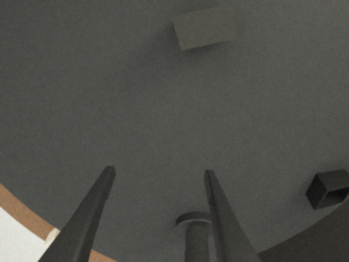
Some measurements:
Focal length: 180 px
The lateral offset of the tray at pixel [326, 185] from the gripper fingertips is 303 millimeters to the right.
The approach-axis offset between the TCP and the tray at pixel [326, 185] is 64 millimeters.
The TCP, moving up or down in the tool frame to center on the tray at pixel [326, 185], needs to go 120 millimeters down.
